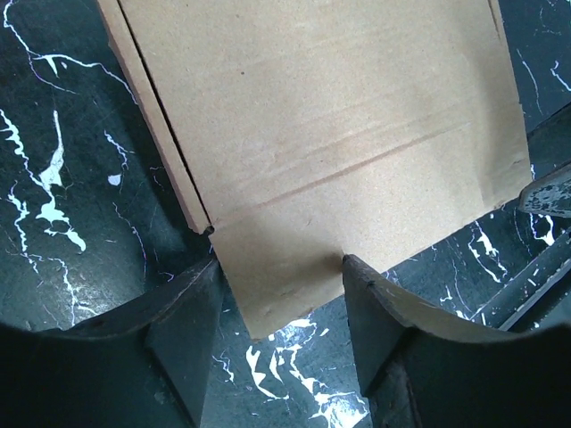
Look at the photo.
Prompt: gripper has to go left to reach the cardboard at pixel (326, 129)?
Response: no

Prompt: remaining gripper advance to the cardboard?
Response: about 0.037 meters

